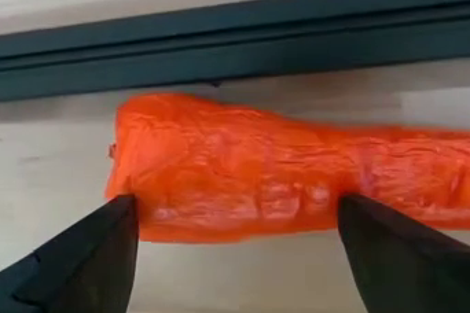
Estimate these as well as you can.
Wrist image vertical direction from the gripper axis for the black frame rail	Up
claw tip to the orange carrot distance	2.4 cm
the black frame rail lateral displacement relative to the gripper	0.7 cm left
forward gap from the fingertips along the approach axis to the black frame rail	2.8 cm
